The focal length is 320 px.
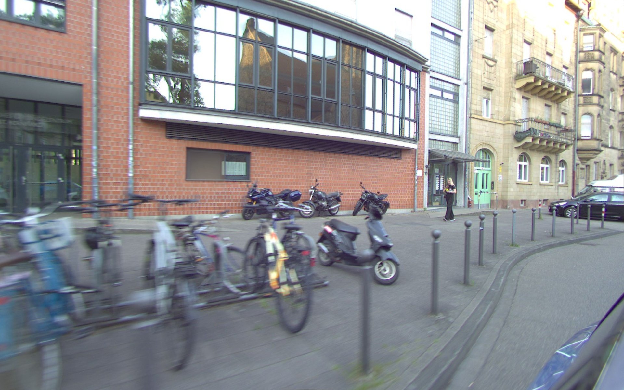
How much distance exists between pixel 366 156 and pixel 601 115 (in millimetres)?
25148

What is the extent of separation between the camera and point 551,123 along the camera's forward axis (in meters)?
23.7

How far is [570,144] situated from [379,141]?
60.3 ft

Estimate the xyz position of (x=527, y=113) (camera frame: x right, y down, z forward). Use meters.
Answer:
(14.88, -5.04, 21.81)

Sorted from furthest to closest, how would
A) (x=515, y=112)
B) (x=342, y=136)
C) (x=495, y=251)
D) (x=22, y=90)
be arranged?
(x=515, y=112) > (x=342, y=136) > (x=22, y=90) > (x=495, y=251)

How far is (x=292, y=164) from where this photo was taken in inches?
495

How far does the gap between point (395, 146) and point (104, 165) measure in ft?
39.3

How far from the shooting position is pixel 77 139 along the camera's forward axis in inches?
389

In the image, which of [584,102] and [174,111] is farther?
[584,102]

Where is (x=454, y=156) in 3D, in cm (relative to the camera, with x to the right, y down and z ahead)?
(716, -165, 1572)

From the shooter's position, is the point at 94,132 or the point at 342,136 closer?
the point at 94,132

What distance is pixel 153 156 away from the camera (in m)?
9.97

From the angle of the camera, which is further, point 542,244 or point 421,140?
point 421,140

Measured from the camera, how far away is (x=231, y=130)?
11339 millimetres

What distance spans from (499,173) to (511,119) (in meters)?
3.36

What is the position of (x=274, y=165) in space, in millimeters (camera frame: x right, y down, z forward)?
(-1271, -928, 12165)

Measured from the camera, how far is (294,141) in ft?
41.4

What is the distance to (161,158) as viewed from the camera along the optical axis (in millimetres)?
10051

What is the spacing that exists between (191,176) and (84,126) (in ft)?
10.4

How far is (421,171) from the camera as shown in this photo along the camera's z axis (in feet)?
54.4

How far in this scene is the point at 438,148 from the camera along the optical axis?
17194 millimetres

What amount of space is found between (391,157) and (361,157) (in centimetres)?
190

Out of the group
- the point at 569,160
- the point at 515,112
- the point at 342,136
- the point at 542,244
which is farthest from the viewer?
the point at 569,160
